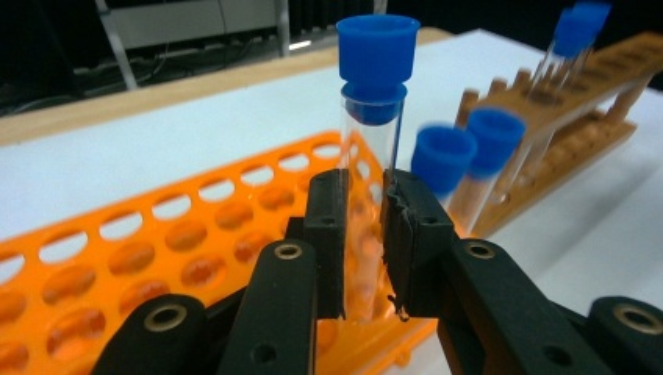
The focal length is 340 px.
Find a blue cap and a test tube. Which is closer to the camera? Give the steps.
Blue cap: pixel (496, 128), depth ≈ 9.9 cm
Test tube: pixel (376, 35), depth ≈ 5.9 cm
Comparison: 5.9 < 9.9
Answer: test tube
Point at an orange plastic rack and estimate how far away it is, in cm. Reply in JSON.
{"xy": [174, 241], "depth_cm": 15.0}
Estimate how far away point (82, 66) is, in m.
1.751
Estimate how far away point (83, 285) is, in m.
0.133
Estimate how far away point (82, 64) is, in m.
1.747
